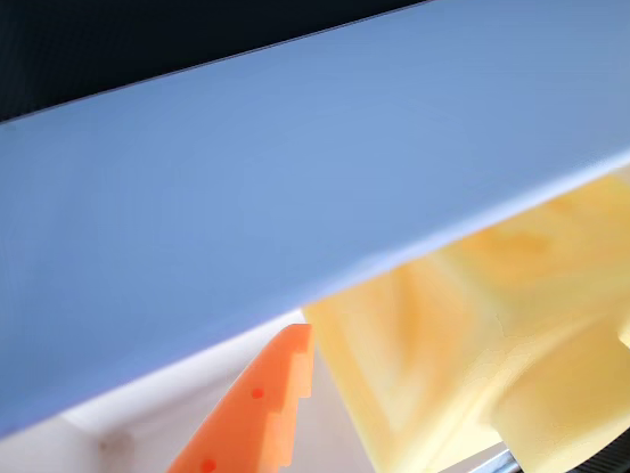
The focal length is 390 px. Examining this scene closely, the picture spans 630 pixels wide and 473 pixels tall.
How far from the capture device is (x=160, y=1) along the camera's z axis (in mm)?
147

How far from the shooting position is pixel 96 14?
0.141 m

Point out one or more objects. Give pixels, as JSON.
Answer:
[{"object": "box wall", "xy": [295, 177]}, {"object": "yellow block", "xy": [488, 326]}]

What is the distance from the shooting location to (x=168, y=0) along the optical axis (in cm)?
14.7

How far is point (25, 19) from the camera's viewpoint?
0.133 metres
